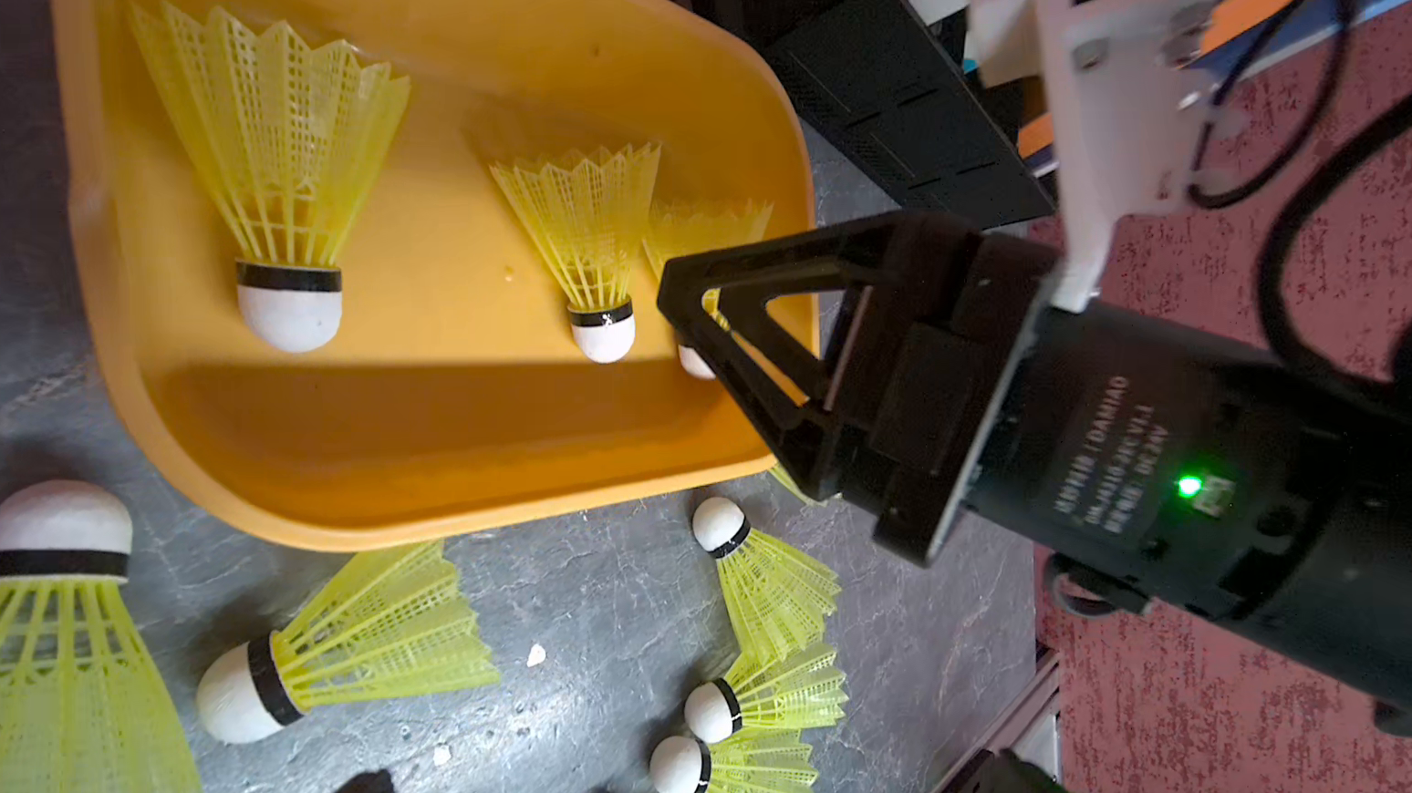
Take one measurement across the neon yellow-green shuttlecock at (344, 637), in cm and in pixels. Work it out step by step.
Physical size: about 7.5 cm
Edges: (207, 670), (471, 608)
Apparent size = sqrt((471 - 207)^2 + (670 - 608)^2) = 271 px
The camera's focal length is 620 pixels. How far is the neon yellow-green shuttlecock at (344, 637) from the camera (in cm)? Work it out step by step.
Depth = focal length * physical size / apparent size = 620 * 7.5 / 271 = 17.2 cm
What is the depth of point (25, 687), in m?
0.134
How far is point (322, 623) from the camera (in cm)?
18.2
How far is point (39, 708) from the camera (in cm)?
13.4
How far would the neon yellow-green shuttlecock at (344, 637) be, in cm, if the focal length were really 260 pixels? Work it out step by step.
Depth = focal length * physical size / apparent size = 260 * 7.5 / 271 = 7.2 cm
